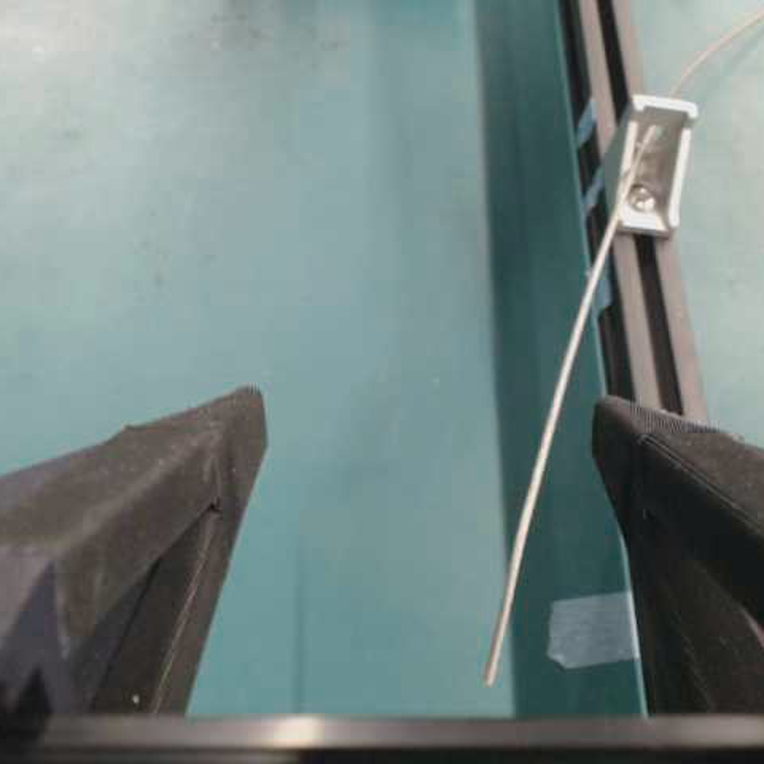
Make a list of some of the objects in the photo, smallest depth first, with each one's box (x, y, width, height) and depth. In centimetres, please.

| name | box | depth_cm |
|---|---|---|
| white tape piece | [548, 592, 90, 76] | 26.4 |
| silver metal bracket | [602, 94, 97, 143] | 29.7 |

